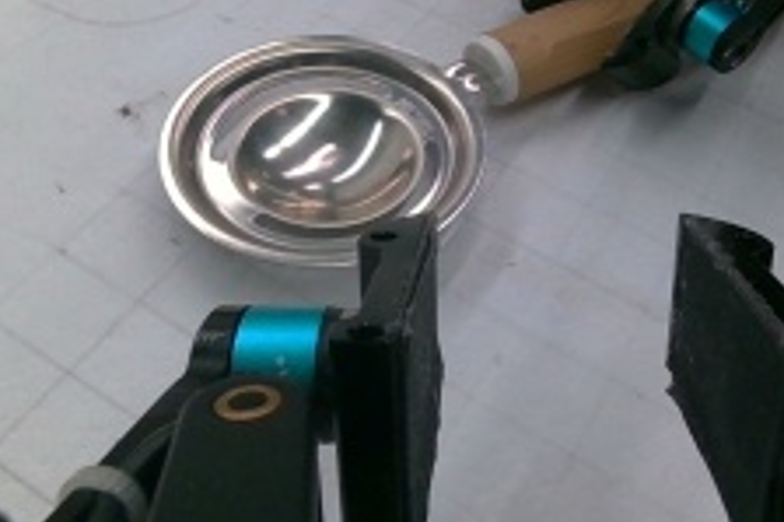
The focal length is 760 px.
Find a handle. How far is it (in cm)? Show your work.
Location: (547, 50)
Opposite edges: (566, 6), (593, 71)
Size in the image = √((593 - 566)² + (71 - 6)²) = 70 px
Actual size ≈ 1.8 cm
Depth = focal length × actual size / size in the image = 760 × 1.8 / 70 = 19.5 cm
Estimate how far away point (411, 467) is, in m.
0.077
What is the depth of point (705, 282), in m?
0.091
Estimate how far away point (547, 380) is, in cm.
16.1
